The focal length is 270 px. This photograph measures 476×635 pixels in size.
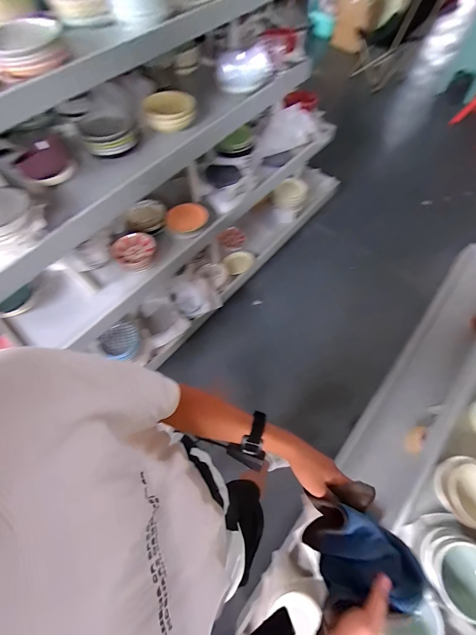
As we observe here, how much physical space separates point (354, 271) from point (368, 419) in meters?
1.12

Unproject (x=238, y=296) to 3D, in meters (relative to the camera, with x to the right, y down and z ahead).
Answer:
(0.005, -0.140, 1.747)

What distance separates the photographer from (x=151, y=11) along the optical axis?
77.7 cm

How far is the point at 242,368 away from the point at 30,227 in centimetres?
130.7

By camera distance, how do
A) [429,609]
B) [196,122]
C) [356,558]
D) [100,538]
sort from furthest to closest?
[196,122] > [429,609] > [356,558] > [100,538]

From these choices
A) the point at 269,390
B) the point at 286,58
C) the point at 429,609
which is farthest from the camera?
the point at 269,390

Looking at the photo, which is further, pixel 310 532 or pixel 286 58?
pixel 286 58

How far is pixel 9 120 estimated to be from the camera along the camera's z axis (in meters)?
0.72

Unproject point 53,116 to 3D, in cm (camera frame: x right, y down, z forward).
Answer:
(-75.2, -81.8, 108.2)

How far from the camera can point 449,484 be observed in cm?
78.6

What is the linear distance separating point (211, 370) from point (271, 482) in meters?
0.71

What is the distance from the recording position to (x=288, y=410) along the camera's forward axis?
1.67 metres

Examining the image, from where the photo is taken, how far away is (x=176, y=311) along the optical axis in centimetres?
152.9

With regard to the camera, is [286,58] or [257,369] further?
[257,369]

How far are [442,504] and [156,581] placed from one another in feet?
3.02

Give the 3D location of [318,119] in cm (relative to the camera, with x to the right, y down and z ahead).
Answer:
(48.1, -118.4, 159.6)

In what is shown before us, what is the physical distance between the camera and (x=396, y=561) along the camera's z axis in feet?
1.31

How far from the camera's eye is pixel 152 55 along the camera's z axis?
843mm

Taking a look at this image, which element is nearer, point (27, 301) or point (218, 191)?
point (27, 301)

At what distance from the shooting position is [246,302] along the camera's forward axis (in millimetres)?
1778

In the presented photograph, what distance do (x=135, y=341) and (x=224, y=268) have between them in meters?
0.67

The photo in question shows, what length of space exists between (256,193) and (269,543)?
1632 millimetres

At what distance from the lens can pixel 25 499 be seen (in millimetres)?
163
